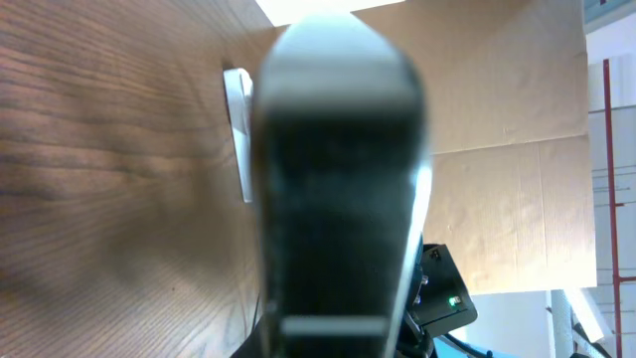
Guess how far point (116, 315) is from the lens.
The distance between the camera and point (116, 315) comes out to 0.231 m.
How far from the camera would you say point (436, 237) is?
From the lens, point (436, 237) is about 0.923 m away.
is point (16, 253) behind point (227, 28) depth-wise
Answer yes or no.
no
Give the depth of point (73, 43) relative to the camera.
Judging by eye, point (73, 43) is 0.221 m from the camera.
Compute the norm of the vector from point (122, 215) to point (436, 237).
Between point (122, 215) and point (436, 237), the distance is 0.842 m.
